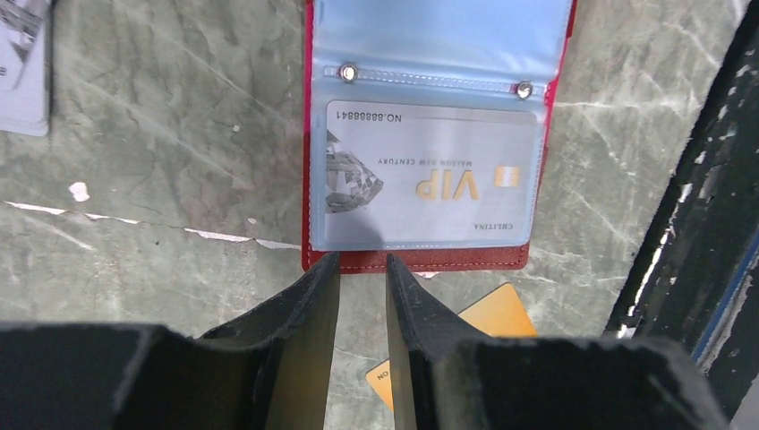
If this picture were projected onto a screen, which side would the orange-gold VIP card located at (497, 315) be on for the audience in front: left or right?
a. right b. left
a
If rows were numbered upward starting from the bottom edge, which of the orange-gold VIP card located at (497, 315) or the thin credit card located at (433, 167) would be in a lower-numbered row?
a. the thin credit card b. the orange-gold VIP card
b
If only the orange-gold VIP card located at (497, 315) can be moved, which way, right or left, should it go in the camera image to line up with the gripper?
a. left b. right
a
